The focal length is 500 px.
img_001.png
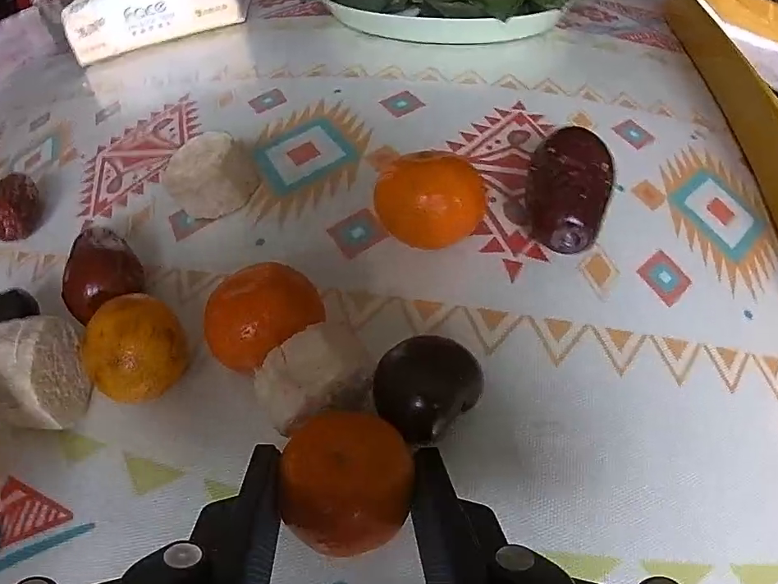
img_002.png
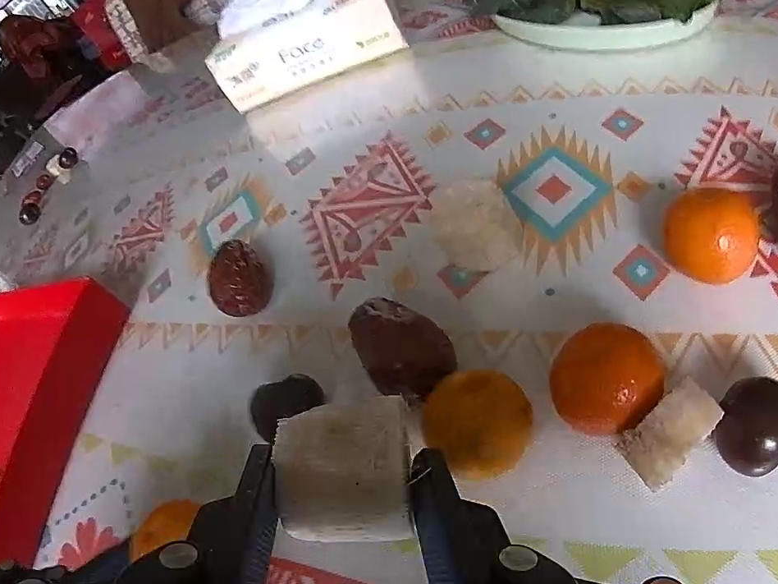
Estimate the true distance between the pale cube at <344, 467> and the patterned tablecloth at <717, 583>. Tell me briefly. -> 0.115 metres
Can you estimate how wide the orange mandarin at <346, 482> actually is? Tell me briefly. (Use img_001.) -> Just about 0.029 metres.
